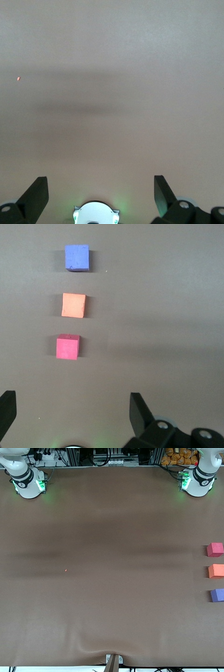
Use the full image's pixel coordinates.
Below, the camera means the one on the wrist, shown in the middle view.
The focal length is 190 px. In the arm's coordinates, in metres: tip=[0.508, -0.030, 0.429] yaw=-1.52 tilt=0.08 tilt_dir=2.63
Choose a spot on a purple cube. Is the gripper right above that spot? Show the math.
Purple cube: pixel (77, 257)
Spot straight below the gripper: (87, 329)
Error right in the picture ≈ -0.022 m
Error up in the picture ≈ 0.196 m
Picture right, in the arm's axes = (cos(yaw), sin(yaw)) = (cos(-1.52), sin(-1.52)) = (0.051, -0.999)
Picture up, in the arm's axes = (-sin(yaw), cos(yaw)) = (0.999, 0.051)
Move = error right × picture right + error up × picture up = -0.022 × (0.051, -0.999) + 0.196 × (0.999, 0.051) = (0.195, 0.032) m
Target = tip + move = (0.508, -0.030) + (0.195, 0.032) = (0.703, 0.002) m
Length of the move = √(0.195² + 0.032²) = 0.198 m
Lined up (within 0.02 m)? 0.198 ≥ 0.02, so no
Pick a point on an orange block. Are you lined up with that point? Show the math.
Orange block: pixel (74, 304)
Spot straight below the gripper: (87, 329)
Error right in the picture ≈ -0.033 m
Error up in the picture ≈ 0.075 m
Picture right, in the arm's axes = (cos(yaw), sin(yaw)) = (cos(-1.52), sin(-1.52)) = (0.051, -0.999)
Picture up, in the arm's axes = (-sin(yaw), cos(yaw)) = (0.999, 0.051)
Move = error right × picture right + error up × picture up = -0.033 × (0.051, -0.999) + 0.075 × (0.999, 0.051) = (0.073, 0.037) m
Target = tip + move = (0.508, -0.030) + (0.073, 0.037) = (0.581, 0.007) m
Length of the move = √(0.073² + 0.037²) = 0.082 m
Lined up (within 0.02 m)? 0.082 ≥ 0.02, so no
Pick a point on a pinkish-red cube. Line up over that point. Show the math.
Pinkish-red cube: pixel (68, 346)
Spot straight below the gripper: (87, 329)
Error right in the picture ≈ -0.055 m
Error up in the picture ≈ -0.041 m
Picture right, in the arm's axes = (cos(yaw), sin(yaw)) = (cos(-1.52), sin(-1.52)) = (0.051, -0.999)
Picture up, in the arm's axes = (-sin(yaw), cos(yaw)) = (0.999, 0.051)
Move = error right × picture right + error up × picture up = -0.055 × (0.051, -0.999) + (-0.041) × (0.999, 0.051) = (-0.044, 0.053) m
Target = tip + move = (0.508, -0.030) + (-0.044, 0.053) = (0.464, 0.023) m
Length of the move = √((-0.044)² + 0.053²) = 0.069 m
Lined up before the move (within 0.02 m)? 0.069 ≥ 0.02, so no
